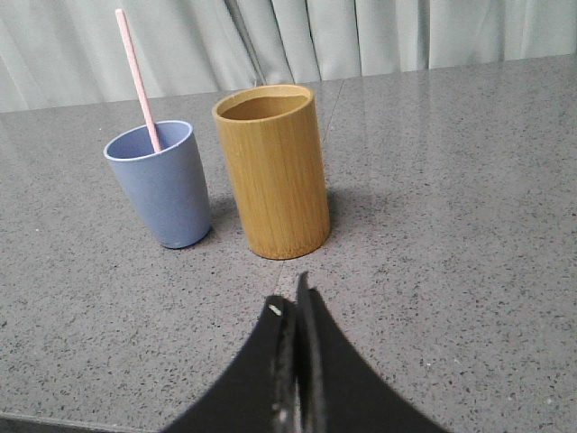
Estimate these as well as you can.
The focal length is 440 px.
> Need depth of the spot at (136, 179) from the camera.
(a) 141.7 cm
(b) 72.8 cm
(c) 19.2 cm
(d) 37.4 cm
(d) 37.4 cm
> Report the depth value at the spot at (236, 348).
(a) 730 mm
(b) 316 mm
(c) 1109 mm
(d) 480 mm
(b) 316 mm
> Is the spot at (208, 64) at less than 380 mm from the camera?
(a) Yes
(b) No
(b) No
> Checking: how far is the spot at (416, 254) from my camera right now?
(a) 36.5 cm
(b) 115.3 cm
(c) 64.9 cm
(a) 36.5 cm
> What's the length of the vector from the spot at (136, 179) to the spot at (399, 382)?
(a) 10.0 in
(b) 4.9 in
(a) 10.0 in
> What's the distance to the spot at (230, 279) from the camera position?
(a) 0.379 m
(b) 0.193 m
(a) 0.379 m
